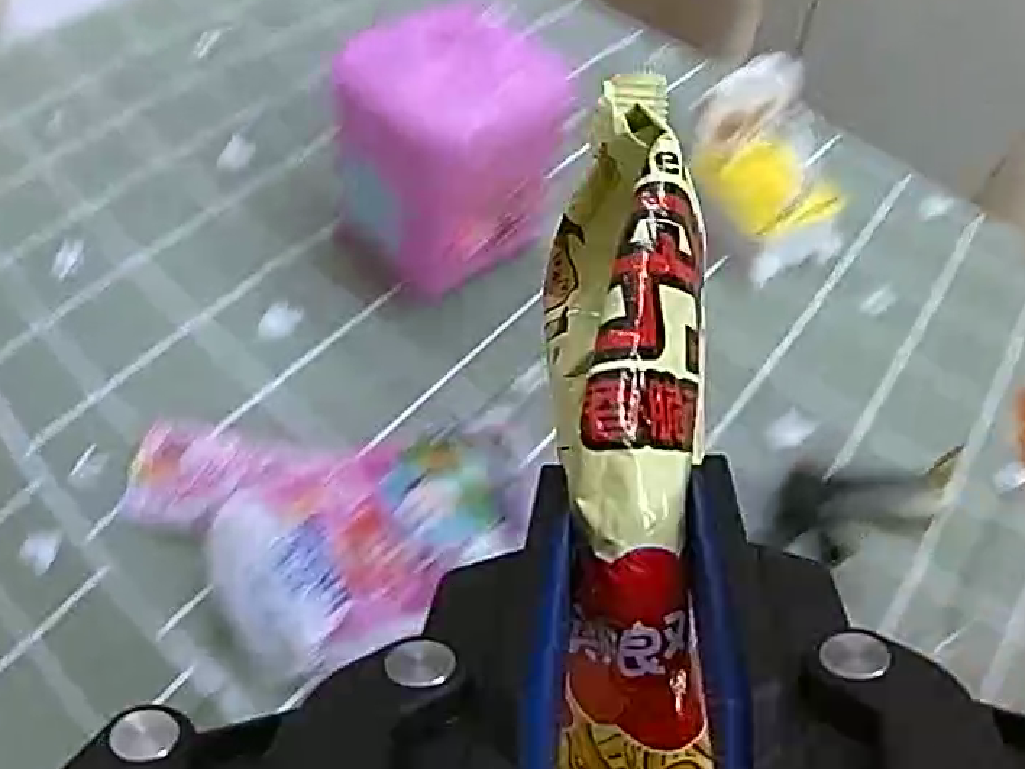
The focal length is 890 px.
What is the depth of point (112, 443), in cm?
28.3
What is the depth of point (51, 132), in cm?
38.3
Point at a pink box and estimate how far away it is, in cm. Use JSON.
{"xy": [452, 110], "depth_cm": 30.5}
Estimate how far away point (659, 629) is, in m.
0.10
